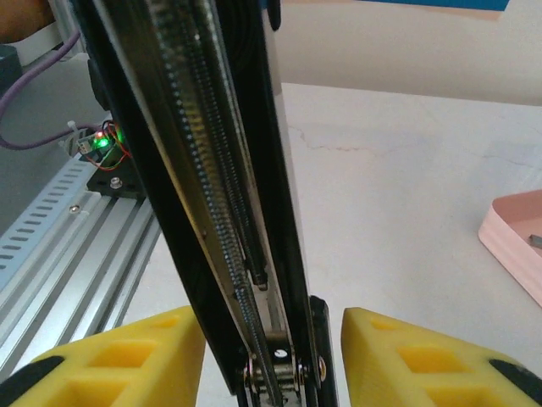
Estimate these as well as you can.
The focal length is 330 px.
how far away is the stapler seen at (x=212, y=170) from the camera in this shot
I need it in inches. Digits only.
2.1

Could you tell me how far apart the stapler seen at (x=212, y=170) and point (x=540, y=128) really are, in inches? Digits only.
26.5

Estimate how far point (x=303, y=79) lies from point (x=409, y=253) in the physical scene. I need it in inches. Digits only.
18.2

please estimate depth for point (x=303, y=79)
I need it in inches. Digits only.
26.6

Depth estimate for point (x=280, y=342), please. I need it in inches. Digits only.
3.0

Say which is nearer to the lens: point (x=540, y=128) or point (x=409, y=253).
point (x=409, y=253)

